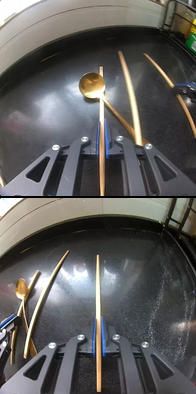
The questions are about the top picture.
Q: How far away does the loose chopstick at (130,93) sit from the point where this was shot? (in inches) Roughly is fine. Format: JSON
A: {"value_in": 6}
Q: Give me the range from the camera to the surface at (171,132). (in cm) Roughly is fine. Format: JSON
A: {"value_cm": 11}
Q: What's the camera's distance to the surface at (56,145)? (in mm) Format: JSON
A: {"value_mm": 65}
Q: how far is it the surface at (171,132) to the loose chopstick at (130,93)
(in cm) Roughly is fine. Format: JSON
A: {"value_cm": 10}
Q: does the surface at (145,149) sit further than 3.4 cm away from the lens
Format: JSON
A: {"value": true}
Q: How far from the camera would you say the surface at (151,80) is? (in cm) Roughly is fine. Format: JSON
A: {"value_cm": 16}
